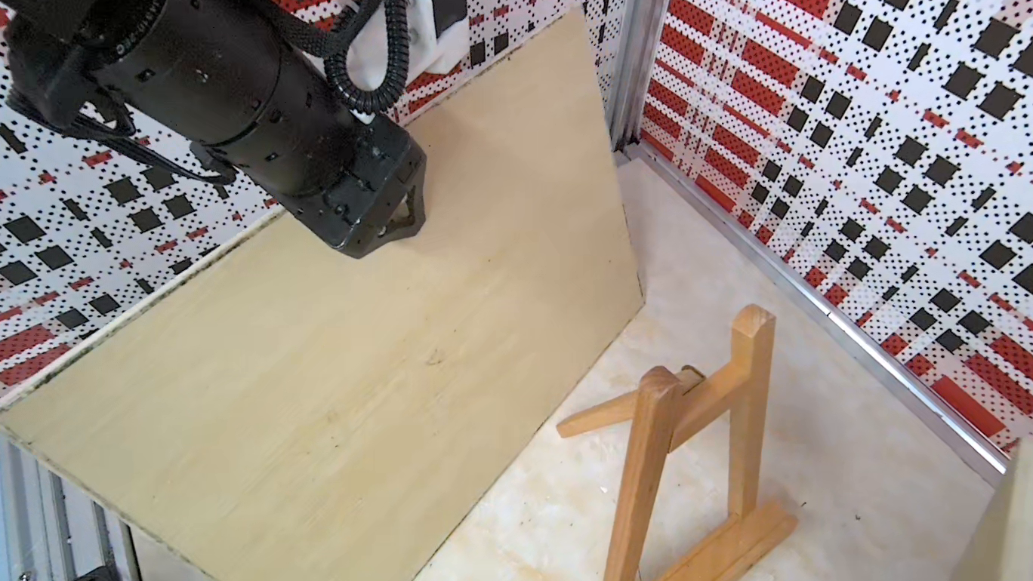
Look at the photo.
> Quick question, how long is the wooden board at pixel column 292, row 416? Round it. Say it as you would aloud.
Forty-four centimetres.
